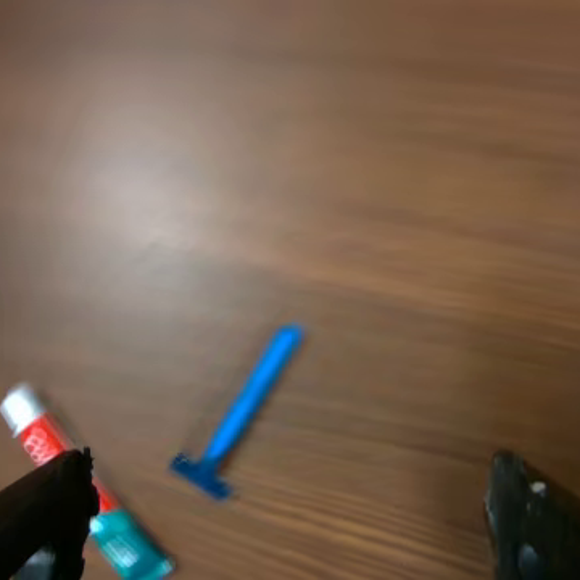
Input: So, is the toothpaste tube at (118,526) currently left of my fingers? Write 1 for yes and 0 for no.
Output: 1
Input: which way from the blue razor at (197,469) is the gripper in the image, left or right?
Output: right
